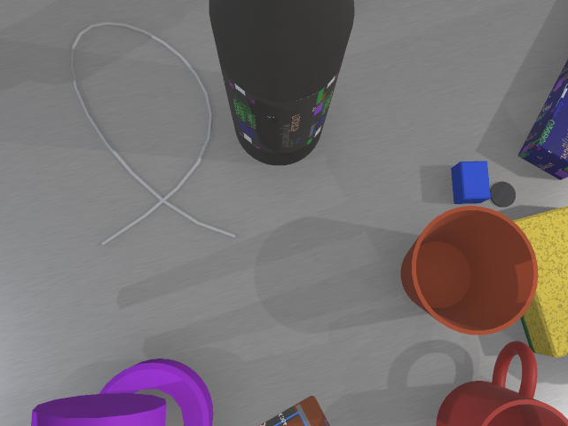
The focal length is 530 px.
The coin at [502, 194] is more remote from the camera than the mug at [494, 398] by 8.5 centimeters.
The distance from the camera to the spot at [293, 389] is 42.5 centimeters.
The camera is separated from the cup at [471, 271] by 43.7 centimeters.
